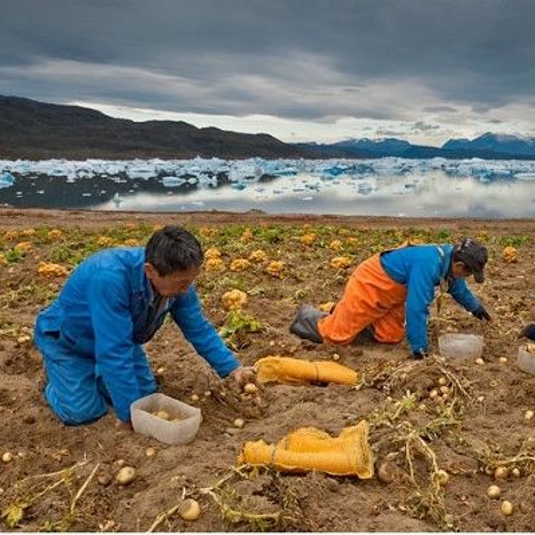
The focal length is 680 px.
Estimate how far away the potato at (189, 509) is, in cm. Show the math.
Opposite edges: (177, 509), (200, 509)
Real size ≈ 11.5 cm
Size in pixels = 200 - 177 = 23 px
Distance from the camera = focal length × real size / size in pixels = 680 × 11.5 / 23 = 340.0 cm
